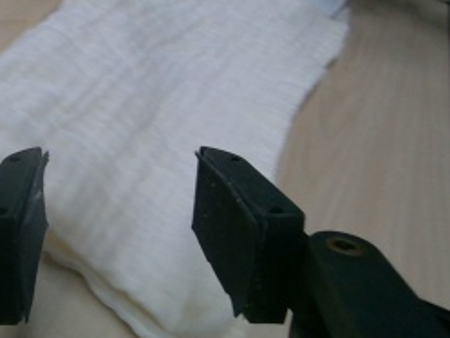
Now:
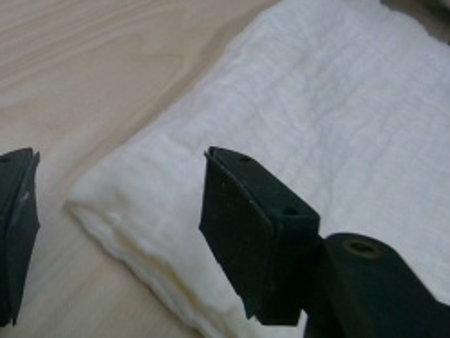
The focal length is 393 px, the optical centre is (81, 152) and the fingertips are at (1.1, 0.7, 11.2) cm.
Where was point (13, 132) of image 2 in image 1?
out of view
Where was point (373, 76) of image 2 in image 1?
[214, 15]
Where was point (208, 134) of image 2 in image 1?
[17, 63]
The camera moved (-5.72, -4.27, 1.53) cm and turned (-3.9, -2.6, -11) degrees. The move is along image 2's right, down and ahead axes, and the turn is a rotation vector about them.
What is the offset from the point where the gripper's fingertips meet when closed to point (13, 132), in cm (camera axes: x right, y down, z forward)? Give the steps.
Same point in image 1: out of view, so can't triangulate
Estimated depth ~ 14.3 cm
Right of the camera = (x - centre x) * depth / focal length = (13 - 81) * 14.3 / 393 = -2.5 cm
Down from the camera = (y - centre y) * depth / focal length = (132 - 152) * 14.3 / 393 = -0.7 cm
Offset = (right, down, depth) - fingertips = (-2.5, -0.7, 14.3) - (1.1, 0.7, 11.2) = (-3.6, -1.4, 3.1) cm
Between the fingers? no
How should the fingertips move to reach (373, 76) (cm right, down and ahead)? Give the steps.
Same point in image 1: (214, 15)
Lens distortion: small
Corrected for the turn = (214, 15) rotated by (3.9, 2.6, 11) degrees = (265, 13)
Shift in x = 265 - 373 = -108 px
Pixels from centre = 265 - 81 = 184 px
Depth = (focal length * move right - pixels from centre * move ahead) / shift = (393 * (-5.72) - 184 * 1.53) / (-108) = (-2247.96 - 281.52) / (-108) = -2529.48 / (-108) = 23.4 cm
Right of the camera ~ 17.6 cm
Down from the camera ~ -4.6 cm
Offset = (right, down, depth) - fingertips = (17.6, -4.6, 23.4) - (1.1, 0.7, 11.2) = (16.5, -5.3, 12.2) cm
Between the fingers? no
